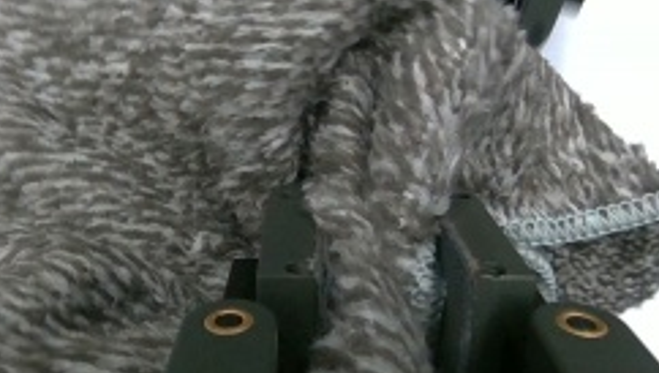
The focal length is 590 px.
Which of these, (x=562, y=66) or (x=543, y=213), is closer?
(x=543, y=213)

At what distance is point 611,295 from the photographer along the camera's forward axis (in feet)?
0.30

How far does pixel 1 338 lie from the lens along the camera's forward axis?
79mm

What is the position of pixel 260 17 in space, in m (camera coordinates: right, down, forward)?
(-0.011, -0.027, 0.094)

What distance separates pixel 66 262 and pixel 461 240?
0.06 meters

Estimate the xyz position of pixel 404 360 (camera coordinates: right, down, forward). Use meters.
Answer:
(0.009, 0.022, 0.074)

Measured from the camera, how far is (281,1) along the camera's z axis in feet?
0.31

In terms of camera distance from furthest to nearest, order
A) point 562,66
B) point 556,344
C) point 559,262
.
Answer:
1. point 562,66
2. point 559,262
3. point 556,344

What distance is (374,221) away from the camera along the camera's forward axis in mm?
85

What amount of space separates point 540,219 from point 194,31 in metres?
0.06

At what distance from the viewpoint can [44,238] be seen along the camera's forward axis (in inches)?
3.58

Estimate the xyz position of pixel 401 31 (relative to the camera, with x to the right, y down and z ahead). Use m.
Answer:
(0.012, -0.025, 0.095)

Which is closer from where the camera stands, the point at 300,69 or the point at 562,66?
the point at 300,69

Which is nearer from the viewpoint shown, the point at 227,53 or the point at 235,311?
the point at 235,311

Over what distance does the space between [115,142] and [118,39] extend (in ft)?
0.06

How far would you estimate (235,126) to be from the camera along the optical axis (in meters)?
0.09

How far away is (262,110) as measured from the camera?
0.303 ft

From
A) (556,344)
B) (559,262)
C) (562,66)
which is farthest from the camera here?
(562,66)

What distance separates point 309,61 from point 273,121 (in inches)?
0.43

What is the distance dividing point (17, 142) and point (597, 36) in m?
0.16

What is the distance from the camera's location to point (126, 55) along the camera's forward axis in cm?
9.9

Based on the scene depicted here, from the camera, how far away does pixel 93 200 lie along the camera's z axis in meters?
0.10

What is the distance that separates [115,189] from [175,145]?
0.01 meters
